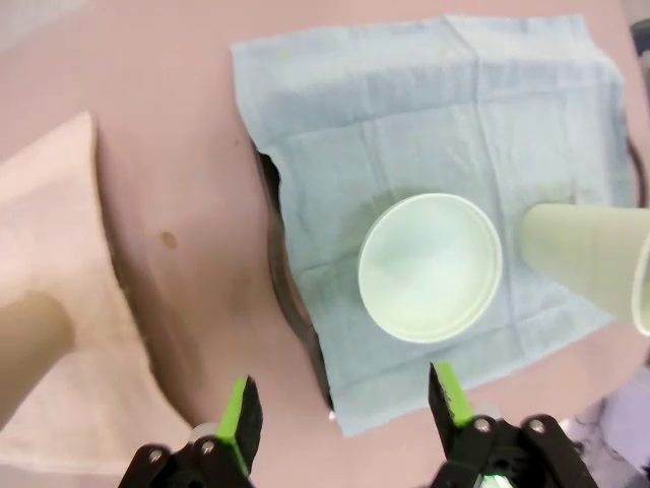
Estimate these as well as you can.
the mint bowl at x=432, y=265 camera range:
303 millimetres
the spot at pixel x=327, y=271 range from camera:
308 millimetres
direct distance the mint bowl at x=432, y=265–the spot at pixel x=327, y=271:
89 millimetres
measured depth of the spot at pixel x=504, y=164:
327 millimetres
